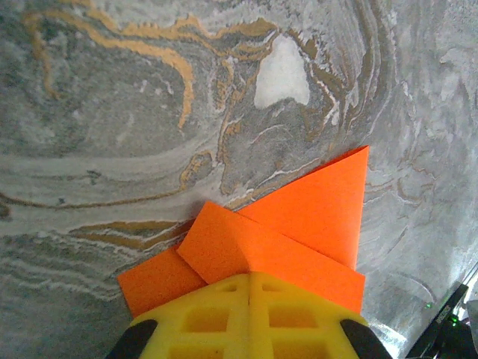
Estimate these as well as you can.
width across the orange paper at pixel 165,277: 0.6 inches
depth at the orange sheet at pixel 225,244: 3.0 inches
measured depth of the orange paper at pixel 165,277: 2.7 inches
